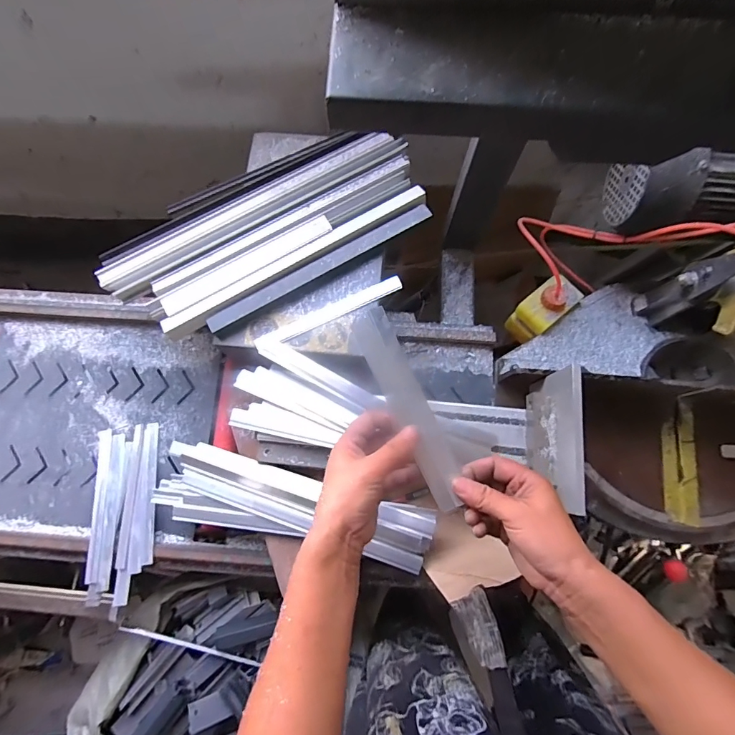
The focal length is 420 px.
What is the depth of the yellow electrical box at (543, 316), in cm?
72.6
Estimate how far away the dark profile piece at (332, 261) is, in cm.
59.8
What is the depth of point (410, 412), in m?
0.404
